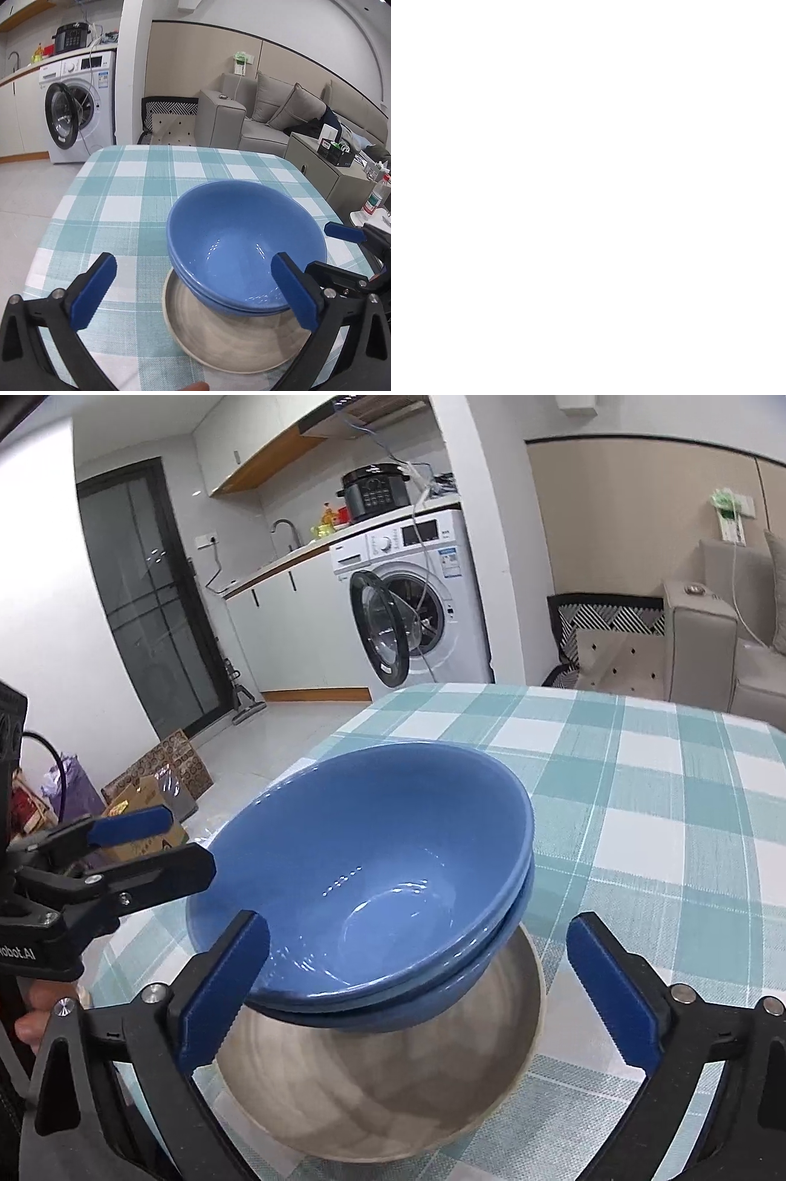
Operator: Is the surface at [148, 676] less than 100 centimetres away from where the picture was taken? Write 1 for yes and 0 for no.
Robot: 0
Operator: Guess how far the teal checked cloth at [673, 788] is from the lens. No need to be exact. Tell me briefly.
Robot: 28 centimetres.
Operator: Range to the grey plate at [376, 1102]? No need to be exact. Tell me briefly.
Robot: The depth is 14 centimetres.
